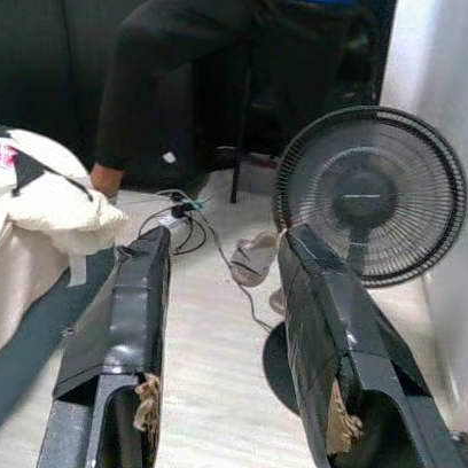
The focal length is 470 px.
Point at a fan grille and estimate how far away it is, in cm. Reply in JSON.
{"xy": [388, 143], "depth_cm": 85.1}
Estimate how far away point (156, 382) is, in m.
0.07
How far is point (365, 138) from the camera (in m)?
0.87
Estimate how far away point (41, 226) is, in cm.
90.5
